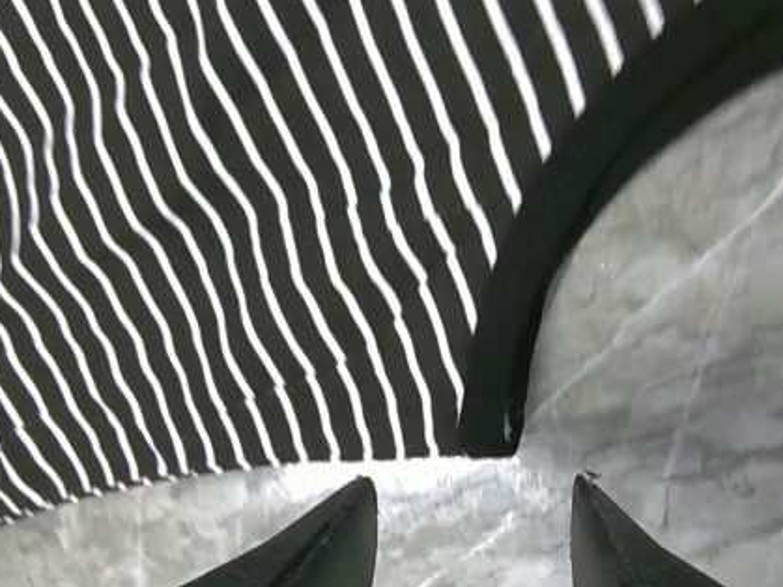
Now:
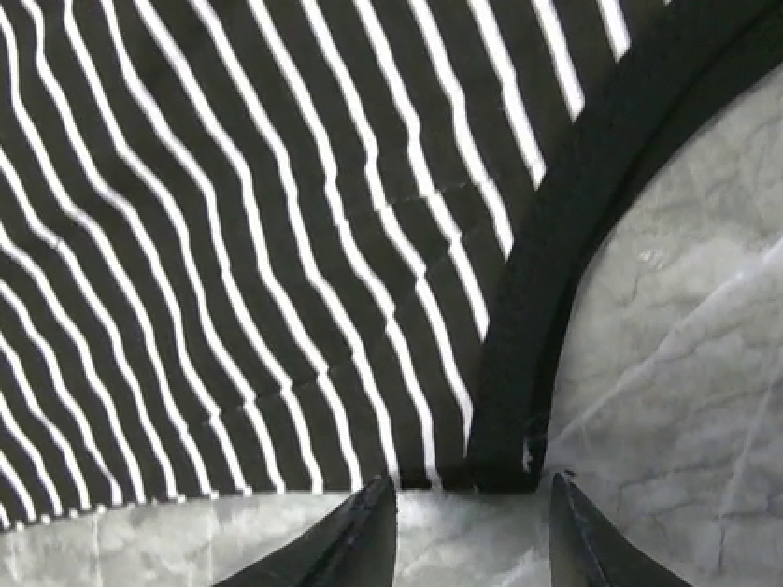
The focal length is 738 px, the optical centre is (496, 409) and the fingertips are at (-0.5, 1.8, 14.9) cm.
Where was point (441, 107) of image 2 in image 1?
[441, 149]
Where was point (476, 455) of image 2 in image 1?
[467, 428]
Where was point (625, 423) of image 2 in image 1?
[587, 401]
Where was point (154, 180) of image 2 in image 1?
[206, 205]
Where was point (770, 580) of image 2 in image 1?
[706, 532]
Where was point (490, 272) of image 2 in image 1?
[478, 279]
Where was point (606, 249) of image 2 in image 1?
[570, 261]
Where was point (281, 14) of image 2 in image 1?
[314, 75]
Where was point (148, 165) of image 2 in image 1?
[203, 193]
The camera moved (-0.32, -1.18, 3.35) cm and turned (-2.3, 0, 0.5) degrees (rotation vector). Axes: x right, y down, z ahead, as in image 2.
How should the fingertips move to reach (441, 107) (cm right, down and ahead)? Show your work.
In image 1: (441, 149)
Lens distortion: small
Without the rotation = (441, 149) rotated by (2.3, 0, -0.5) degrees = (438, 116)
Disparity in y = 116 - 107 = 9 px, too small to triangulate
Depth ≈ 13.2 cm
Right of the camera = (x - centre x) * depth / focal length = (441 - 496) * 13.2 / 738 = -1.0 cm
Down from the camera = (y - centre y) * depth / focal length = (107 - 409) * 13.2 / 738 = -5.4 cm
From the fingertips = (right, down, depth) - fingertips = (-1.0, -5.4, 13.2) - (-0.5, 1.8, 14.9) = (-0.5, -7.2, -1.7) cm
Would the fingertips close on that exact spot? no
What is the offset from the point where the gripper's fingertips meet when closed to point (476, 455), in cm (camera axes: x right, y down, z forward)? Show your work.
In image 1: (467, 428)
Lens distortion: small
Without the rotation = (467, 428) rotated by (2.3, 0, -0.5) degrees = (467, 399)
Disparity in y = 399 - 455 = -56 px
Pixels from centre = 399 - 409 = -10 px
Depth = (focal length * move down - pixels from centre * move ahead) / disparity = (738 * (-1.18) - (-10) * 3.35) / (-56) = (-870.84 - (-33.5)) / (-56) = -837.34 / (-56) = 15.0 cm
Right of the camera = (x - centre x) * depth / focal length = (476 - 496) * 15.0 / 738 = -0.4 cm
Down from the camera = (y - centre y) * depth / focal length = (455 - 409) * 15.0 / 738 = 0.9 cm
From the fingertips = (right, down, depth) - fingertips = (-0.4, 0.9, 15.0) - (-0.5, 1.8, 14.9) = (0.1, -0.9, 0.1) cm
Would the fingertips close on that exact spot? maybe
